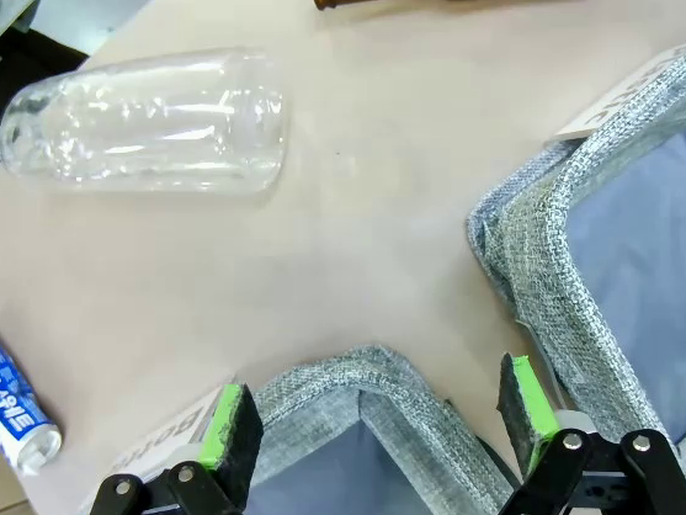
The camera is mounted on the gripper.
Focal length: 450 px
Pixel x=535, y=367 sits 23.0 centimetres from the camera.
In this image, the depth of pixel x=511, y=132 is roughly 24.5 centimetres.
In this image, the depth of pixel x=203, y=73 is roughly 29.1 centimetres.
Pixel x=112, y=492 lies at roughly 8.4 centimetres from the camera.
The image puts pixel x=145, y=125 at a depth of 29.6 centimetres.
